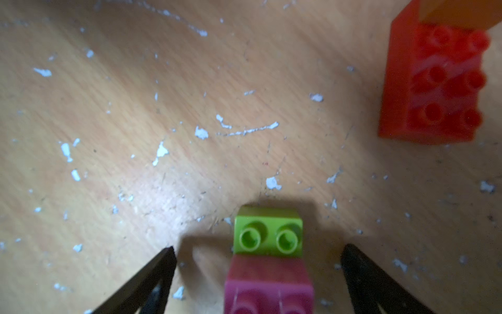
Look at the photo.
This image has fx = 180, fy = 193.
Estimate the distance between the camera and the pink brick at (267, 284). In m, please. Roughly is fine. Reply in plain English. -> I'd say 0.07m.
offset fingertips→the green brick at (269, 229), gripper frame, all three axes
In m, please. Roughly is fine. Reply in plain English. -> The green brick at (269, 229) is 0.01m right, 0.02m up and 0.00m back.
